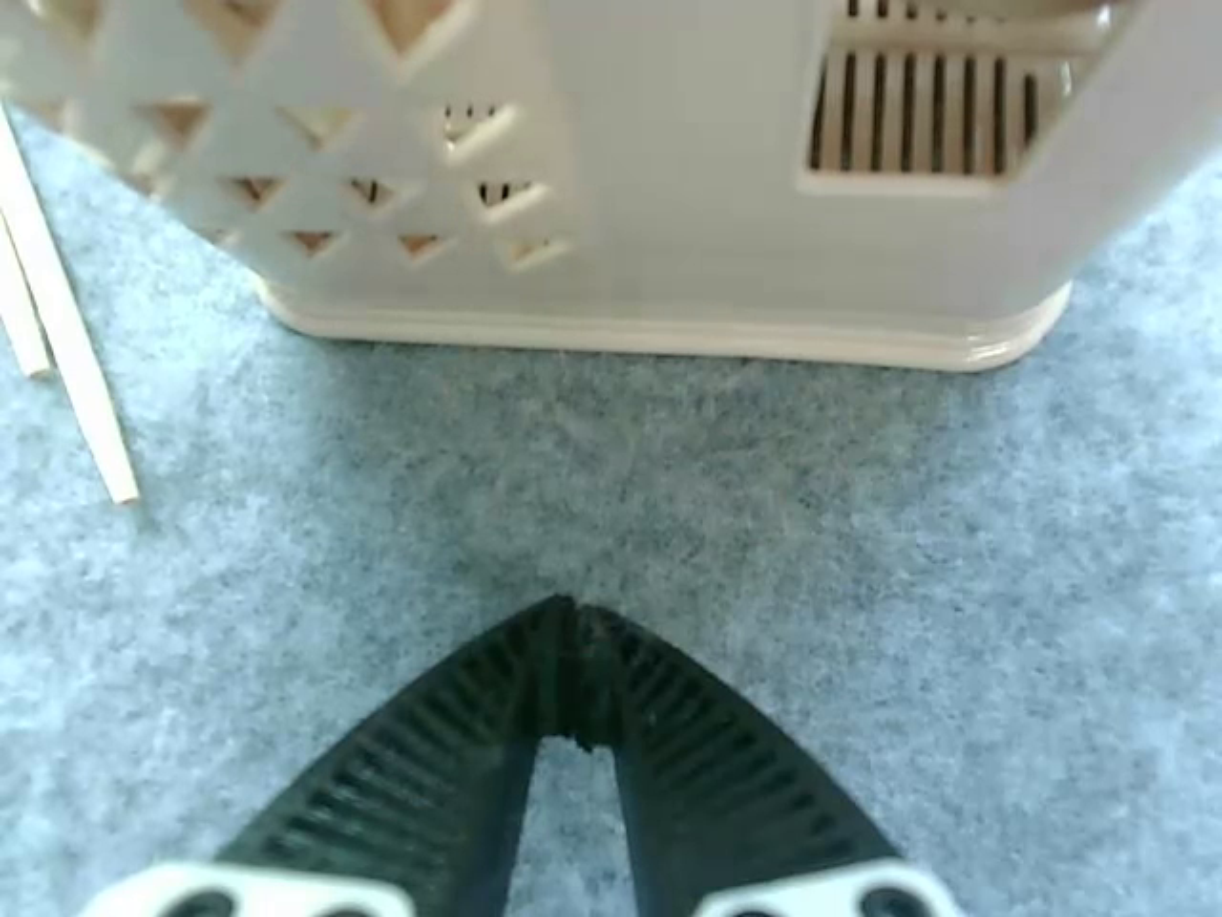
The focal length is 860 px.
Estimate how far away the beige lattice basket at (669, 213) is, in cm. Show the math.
Real span ≈ 12.4 cm
Edge pixels: (126, 185), (1175, 185)
Apparent span = 1175 - 126 = 1049 px
Depth = focal length × real span / apparent span = 860 × 12.4 / 1049 = 10.2 cm
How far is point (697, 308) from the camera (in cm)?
13.5
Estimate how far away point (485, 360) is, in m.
0.153
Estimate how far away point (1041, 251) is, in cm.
10.7
